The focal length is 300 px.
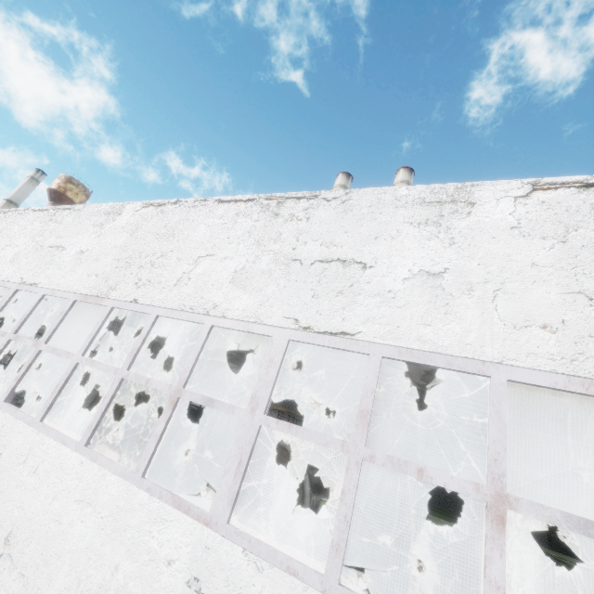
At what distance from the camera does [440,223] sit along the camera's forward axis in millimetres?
4320

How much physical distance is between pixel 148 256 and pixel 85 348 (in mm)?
2148

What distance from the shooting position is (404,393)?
13.1 meters

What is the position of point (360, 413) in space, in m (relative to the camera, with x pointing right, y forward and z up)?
(0.73, 3.42, -1.34)

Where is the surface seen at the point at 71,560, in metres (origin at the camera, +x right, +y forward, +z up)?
(-2.76, 3.65, -3.23)

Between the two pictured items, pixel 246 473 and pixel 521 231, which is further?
pixel 521 231

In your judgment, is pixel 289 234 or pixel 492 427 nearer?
pixel 492 427

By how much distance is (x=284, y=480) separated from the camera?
9266 mm

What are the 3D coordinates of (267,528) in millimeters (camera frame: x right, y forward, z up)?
(-863, 8766, -6834)

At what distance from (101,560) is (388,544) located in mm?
18385

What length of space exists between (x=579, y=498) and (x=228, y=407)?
8.37 m

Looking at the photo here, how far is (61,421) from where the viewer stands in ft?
56.7

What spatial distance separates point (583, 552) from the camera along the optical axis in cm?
1359

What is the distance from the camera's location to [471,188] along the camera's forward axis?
4449 millimetres

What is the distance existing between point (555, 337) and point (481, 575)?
28.9 feet

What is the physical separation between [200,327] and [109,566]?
10.6 metres

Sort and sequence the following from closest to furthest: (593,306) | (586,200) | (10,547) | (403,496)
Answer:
1. (593,306)
2. (586,200)
3. (10,547)
4. (403,496)

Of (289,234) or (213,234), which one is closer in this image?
(289,234)

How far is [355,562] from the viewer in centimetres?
1259

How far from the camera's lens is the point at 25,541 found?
3.98 meters

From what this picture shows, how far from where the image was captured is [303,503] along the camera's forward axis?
28.9ft

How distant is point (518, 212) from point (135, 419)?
46.5ft

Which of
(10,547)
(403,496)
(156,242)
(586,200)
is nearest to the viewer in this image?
(586,200)
